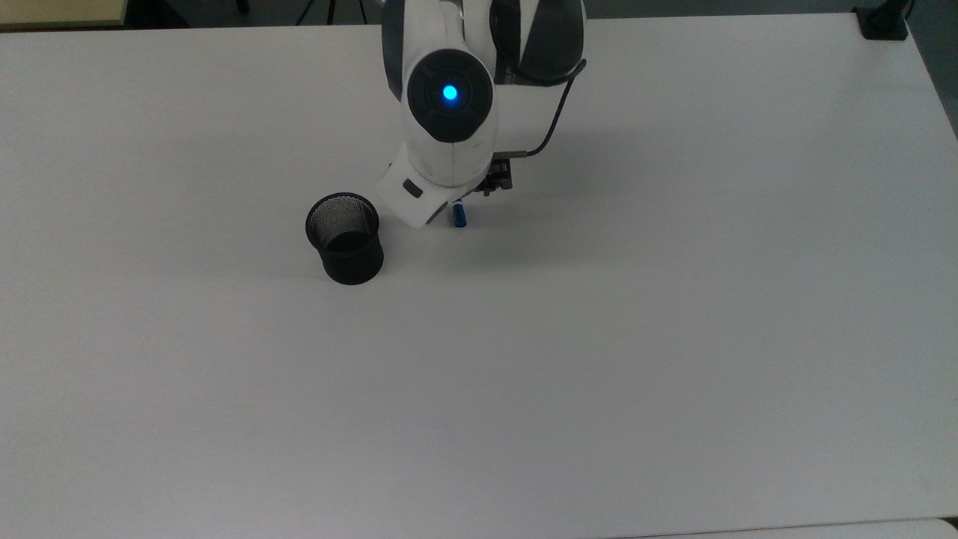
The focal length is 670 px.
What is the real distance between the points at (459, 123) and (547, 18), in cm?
13.0
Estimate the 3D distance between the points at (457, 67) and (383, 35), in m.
0.10
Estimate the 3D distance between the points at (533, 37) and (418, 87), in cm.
12.0
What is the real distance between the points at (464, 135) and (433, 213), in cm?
14.8
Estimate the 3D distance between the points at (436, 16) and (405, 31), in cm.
3.1
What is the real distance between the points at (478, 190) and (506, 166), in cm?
5.0
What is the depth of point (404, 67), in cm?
57.0
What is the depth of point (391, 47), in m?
0.58
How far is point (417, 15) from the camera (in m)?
0.56
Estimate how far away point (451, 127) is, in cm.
53.5
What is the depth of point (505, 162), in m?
0.78
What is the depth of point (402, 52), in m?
0.57
